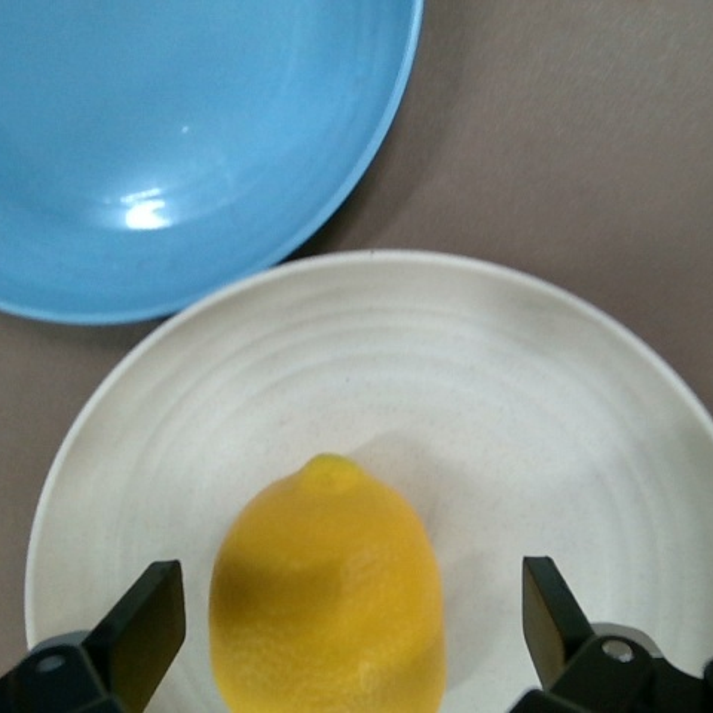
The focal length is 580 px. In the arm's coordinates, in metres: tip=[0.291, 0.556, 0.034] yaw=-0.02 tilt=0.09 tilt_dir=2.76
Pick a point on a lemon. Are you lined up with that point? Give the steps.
Lemon: at (329, 603)
Spot straight below the gripper: (353, 568)
Error right in the picture ≈ -0.002 m
Error up in the picture ≈ 0.004 m
Picture right, in the arm's axes = (cos(yaw), sin(yaw)) = (cos(-0.02), sin(-0.02)) = (1.000, -0.020)
Picture up, in the arm's axes = (-sin(yaw), cos(yaw)) = (0.020, 1.000)
Move = error right × picture right + error up × picture up = -0.002 × (1.000, -0.020) + 0.004 × (0.020, 1.000) = (-0.002, 0.004) m
Goal = tip + move = (0.291, 0.556) + (-0.002, 0.004) = (0.289, 0.560) m
Length of the move = √((-0.002)² + 0.004²) = 0.004 m
Lined up (within 0.02 m)? 0.004 < 0.02, so yes
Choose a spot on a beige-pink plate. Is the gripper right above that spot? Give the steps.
Beige-pink plate: at (536, 386)
Spot straight below the gripper: (353, 568)
Error right in the picture ≈ 0.053 m
Error up in the picture ≈ 0.050 m
Picture right, in the arm's axes = (cos(yaw), sin(yaw)) = (cos(-0.02), sin(-0.02)) = (1.000, -0.020)
Picture up, in the arm's axes = (-sin(yaw), cos(yaw)) = (0.020, 1.000)
Move = error right × picture right + error up × picture up = 0.053 × (1.000, -0.020) + 0.050 × (0.020, 1.000) = (0.054, 0.049) m
Goal = tip + move = (0.291, 0.556) + (0.054, 0.049) = (0.345, 0.605) m
Length of the move = √(0.054² + 0.049²) = 0.073 m
Lined up (within 0.02 m)? 0.073 ≥ 0.02, so no
